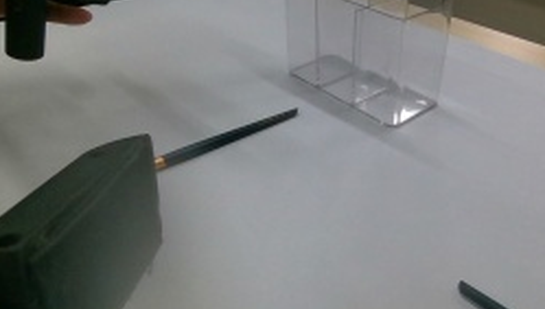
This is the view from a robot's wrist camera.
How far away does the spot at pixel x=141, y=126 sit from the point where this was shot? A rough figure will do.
Approximately 37cm.
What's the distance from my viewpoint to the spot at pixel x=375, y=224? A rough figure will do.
Approximately 26cm.
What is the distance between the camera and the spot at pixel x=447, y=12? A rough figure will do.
Approximately 31cm.
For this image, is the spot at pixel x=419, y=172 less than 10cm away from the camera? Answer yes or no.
No.
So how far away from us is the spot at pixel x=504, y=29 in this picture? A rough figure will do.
Approximately 151cm.
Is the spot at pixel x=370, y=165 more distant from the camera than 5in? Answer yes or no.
Yes.
